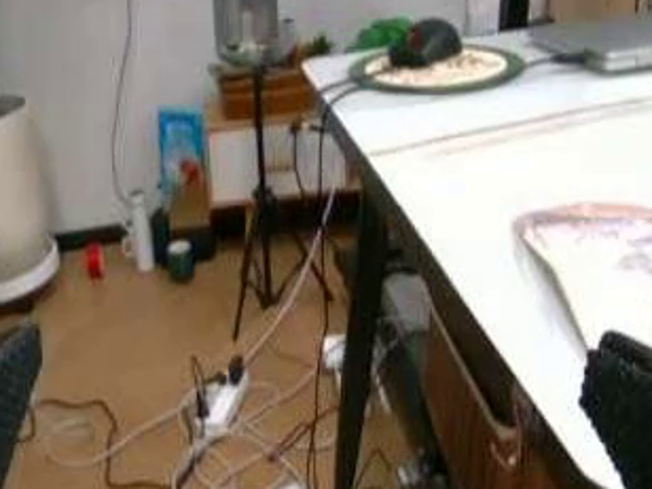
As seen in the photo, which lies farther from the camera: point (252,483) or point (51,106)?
point (51,106)
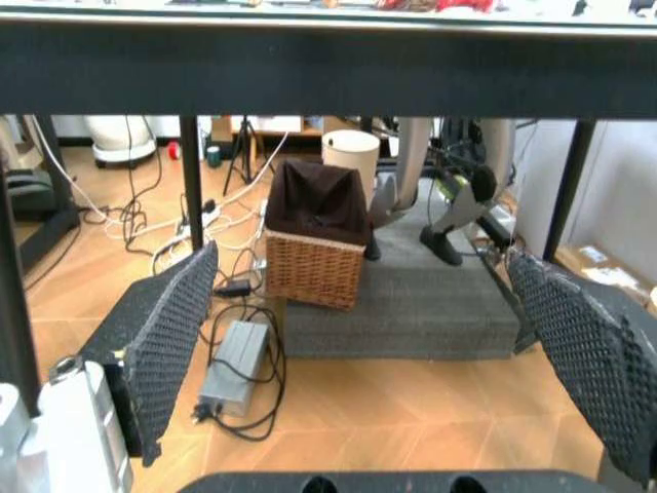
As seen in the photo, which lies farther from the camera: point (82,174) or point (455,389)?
point (82,174)
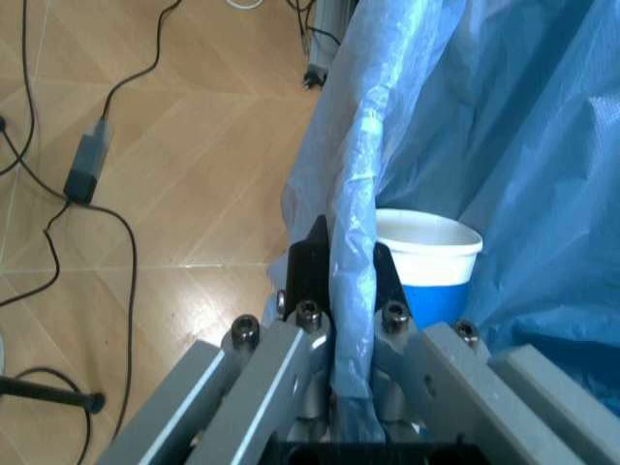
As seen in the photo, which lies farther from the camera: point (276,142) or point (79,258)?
point (276,142)
